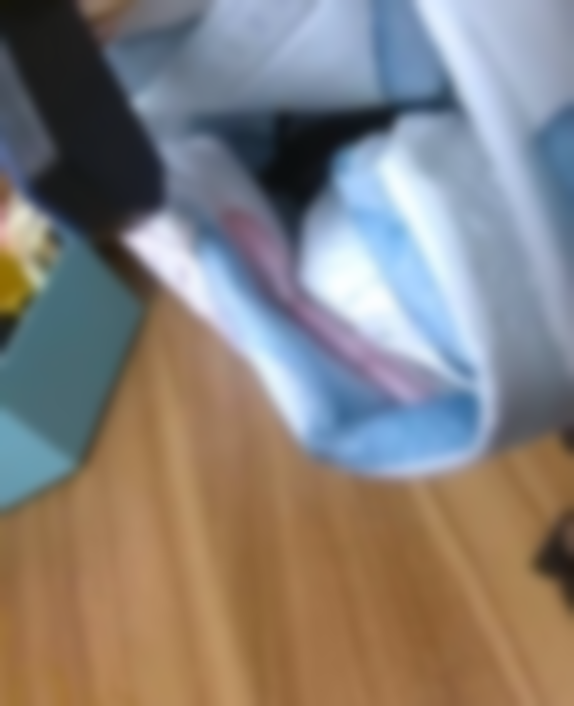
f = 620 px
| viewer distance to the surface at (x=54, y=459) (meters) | 0.40 |
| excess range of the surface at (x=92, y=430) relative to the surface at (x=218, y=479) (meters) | 0.08 |
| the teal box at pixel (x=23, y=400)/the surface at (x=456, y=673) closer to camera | surface at (x=456, y=673) |
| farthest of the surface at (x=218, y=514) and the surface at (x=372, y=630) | surface at (x=218, y=514) |
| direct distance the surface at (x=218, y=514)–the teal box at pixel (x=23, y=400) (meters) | 0.15 |
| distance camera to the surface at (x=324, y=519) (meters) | 0.33 |
